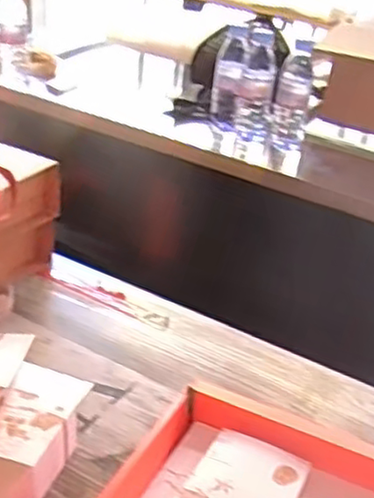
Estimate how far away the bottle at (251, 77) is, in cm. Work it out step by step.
Opposite edges: (265, 27), (246, 142)
Physical span ≈ 20.8 cm
Span in pixels = √((265 − 246)² + (142 − 27)²) = 117 px
Focal length ≈ 660 px
Distance = focal length × physical span / span in pixels = 660 × 20.8 / 117 = 117.3 cm
